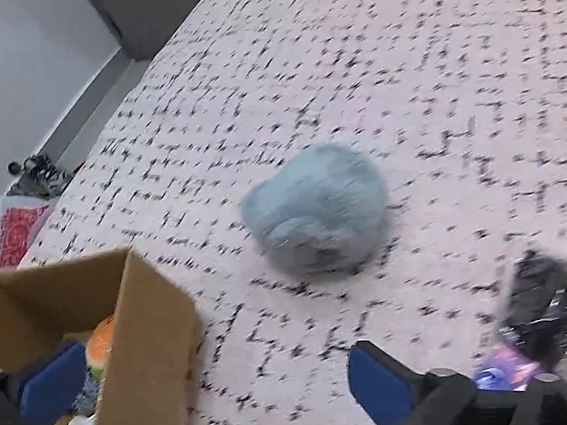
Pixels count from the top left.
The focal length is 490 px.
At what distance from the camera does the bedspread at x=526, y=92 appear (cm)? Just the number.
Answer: 33.1
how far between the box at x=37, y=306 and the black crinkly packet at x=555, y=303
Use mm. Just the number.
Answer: 381
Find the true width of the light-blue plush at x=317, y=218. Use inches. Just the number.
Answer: 3.6
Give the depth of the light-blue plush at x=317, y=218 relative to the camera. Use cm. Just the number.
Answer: 29.1
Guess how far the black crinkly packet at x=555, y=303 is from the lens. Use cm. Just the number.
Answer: 21.0
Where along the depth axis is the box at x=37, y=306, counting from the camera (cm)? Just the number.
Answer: 39.1
